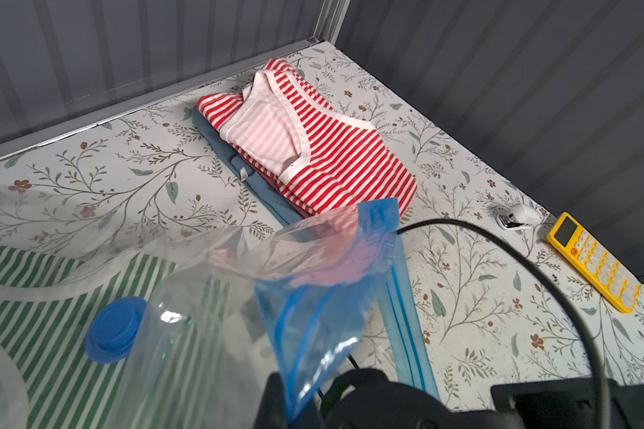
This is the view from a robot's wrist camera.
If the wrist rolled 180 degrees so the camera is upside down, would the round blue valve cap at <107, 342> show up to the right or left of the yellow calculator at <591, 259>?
right
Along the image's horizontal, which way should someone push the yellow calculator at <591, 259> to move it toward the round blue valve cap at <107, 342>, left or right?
left
